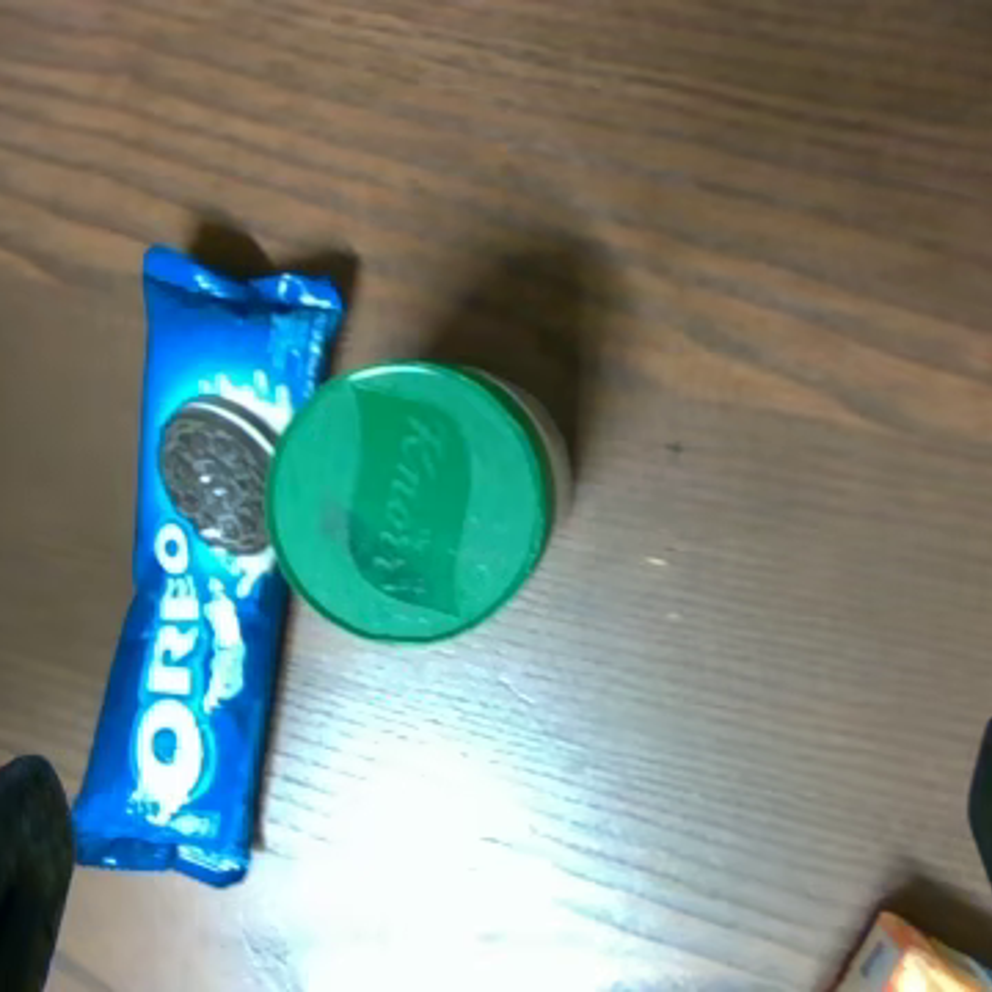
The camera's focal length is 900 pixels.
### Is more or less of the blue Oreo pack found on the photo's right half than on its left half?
less

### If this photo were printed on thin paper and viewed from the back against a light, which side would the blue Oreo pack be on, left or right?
right

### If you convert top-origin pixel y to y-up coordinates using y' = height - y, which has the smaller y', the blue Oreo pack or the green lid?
the green lid

